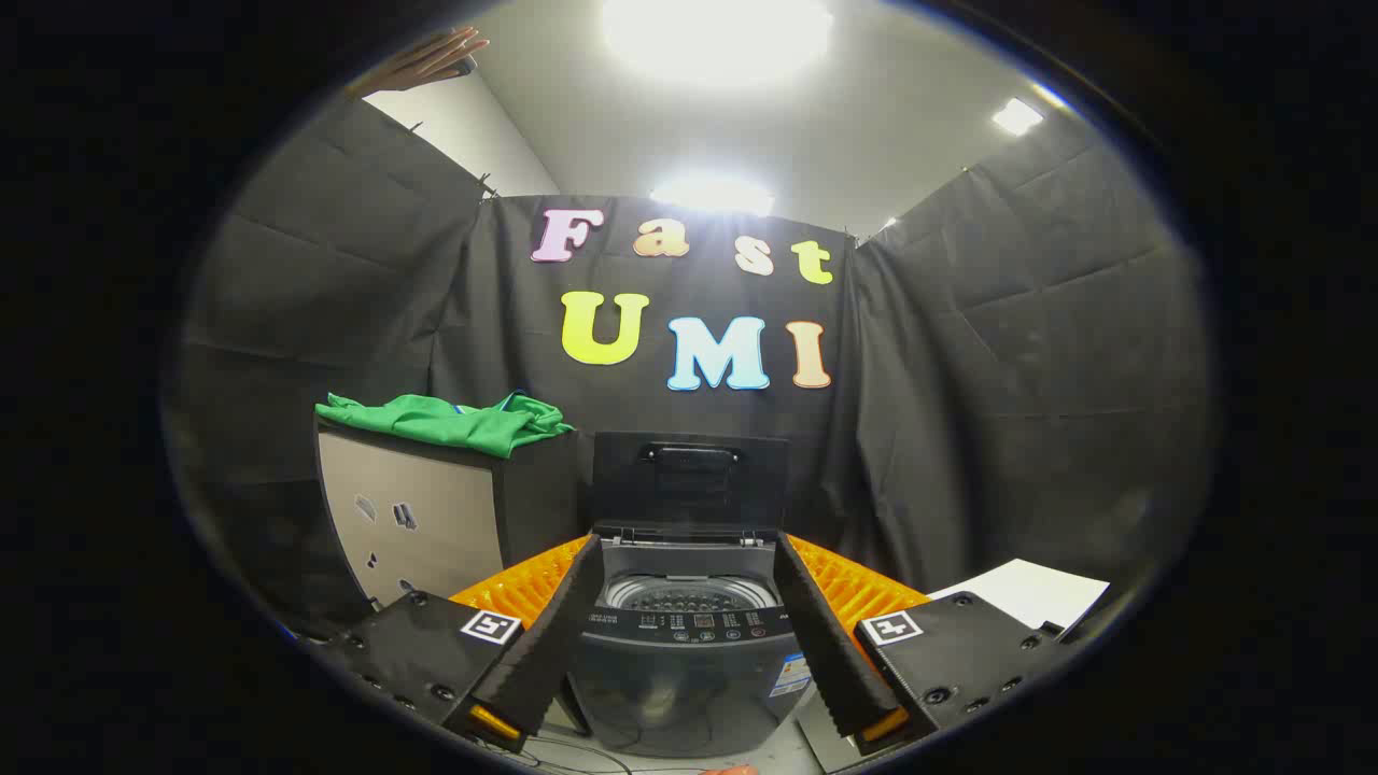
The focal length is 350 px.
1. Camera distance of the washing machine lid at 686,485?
Around 618 mm
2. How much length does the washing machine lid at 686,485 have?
Around 360 mm
